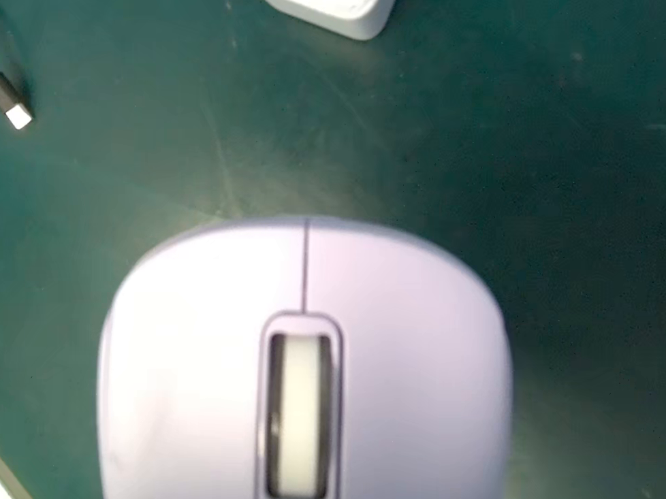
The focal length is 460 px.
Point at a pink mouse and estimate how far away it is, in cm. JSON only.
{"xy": [410, 418], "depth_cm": 6.0}
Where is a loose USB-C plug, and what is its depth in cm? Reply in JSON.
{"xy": [19, 116], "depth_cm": 19.0}
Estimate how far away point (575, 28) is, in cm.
12.9
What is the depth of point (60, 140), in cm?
18.8
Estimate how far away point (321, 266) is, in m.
0.063
